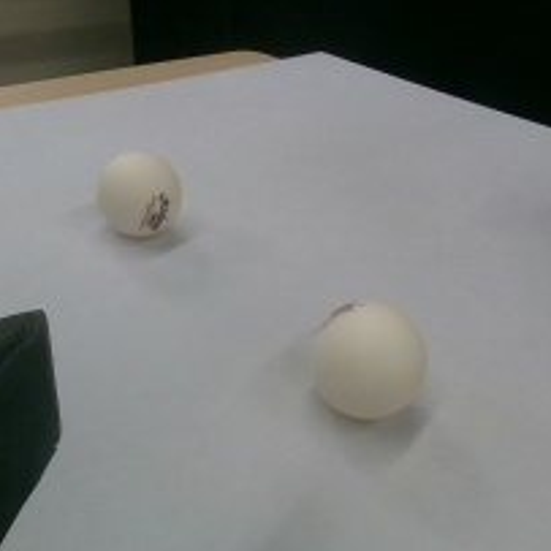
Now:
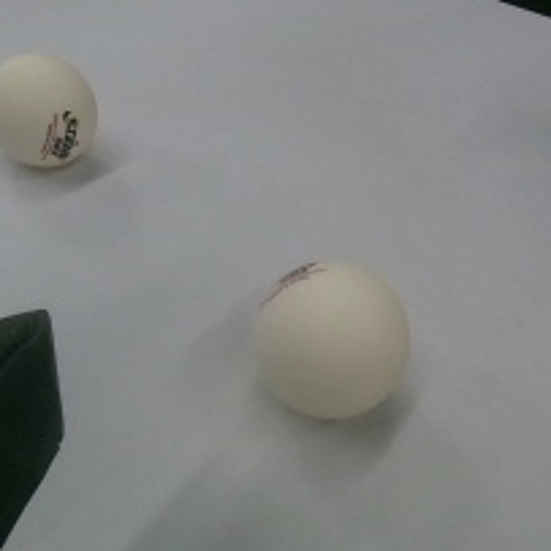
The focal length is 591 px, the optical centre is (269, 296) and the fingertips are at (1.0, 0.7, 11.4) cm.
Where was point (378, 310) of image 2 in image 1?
[405, 334]
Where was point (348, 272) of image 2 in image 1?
[382, 308]
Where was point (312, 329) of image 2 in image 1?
[356, 345]
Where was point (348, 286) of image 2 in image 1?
[382, 318]
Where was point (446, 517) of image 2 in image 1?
[459, 496]
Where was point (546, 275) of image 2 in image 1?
[543, 324]
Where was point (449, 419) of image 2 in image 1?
[462, 426]
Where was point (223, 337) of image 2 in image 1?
[283, 362]
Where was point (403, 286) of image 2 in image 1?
[423, 331]
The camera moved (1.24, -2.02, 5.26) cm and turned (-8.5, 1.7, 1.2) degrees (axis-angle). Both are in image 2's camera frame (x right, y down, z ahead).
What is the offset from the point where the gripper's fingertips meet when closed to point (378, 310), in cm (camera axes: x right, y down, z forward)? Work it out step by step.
Match in image 1: (405, 334)
Lens distortion: small
With the camera's turn undone = (405, 334) rotated by (8.5, -1.7, -1.2) degrees = (387, 244)
Parallax in y = 244 - 310 = -66 px
Pixels from centre = 244 - 296 = -52 px
Depth = (focal length × move down - pixels from centre × move ahead) / parallax = (591 × (-2.02) - (-52) × 5.26) / (-66) = (-1193.82 - (-273.52)) / (-66) = -920.3 / (-66) = 13.9 cm
Right of the camera = (x - centre x) × depth / focal length = (378 - 269) × 13.9 / 591 = 2.6 cm
Down from the camera = (y - centre y) × depth / focal length = (310 - 296) × 13.9 / 591 = 0.3 cm
Offset = (right, down, depth) - fingertips = (2.6, 0.3, 13.9) - (1.0, 0.7, 11.4) = (1.6, -0.4, 2.5) cm
Would closing now pinch that exact spot? no
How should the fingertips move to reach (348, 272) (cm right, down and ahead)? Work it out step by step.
Match in image 1: (382, 308)
Lens distortion: small
With the camera's turn undone = (382, 308) rotated by (8.5, -1.7, -1.2) degrees = (364, 218)
Parallax in y = 218 - 272 = -54 px
Pixels from centre = 218 - 296 = -78 px
Depth = (focal length × move down - pixels from centre × move ahead) / parallax = (591 × (-2.02) - (-78) × 5.26) / (-54) = (-1193.82 - (-410.28)) / (-54) = -783.54 / (-54) = 14.5 cm
Right of the camera = (x - centre x) × depth / focal length = (348 - 269) × 14.5 / 591 = 1.9 cm
Down from the camera = (y - centre y) × depth / focal length = (272 - 296) × 14.5 / 591 = -0.6 cm
Offset = (right, down, depth) - fingertips = (1.9, -0.6, 14.5) - (1.0, 0.7, 11.4) = (0.9, -1.3, 3.1) cm
Would closing now pinch that exact spot? no
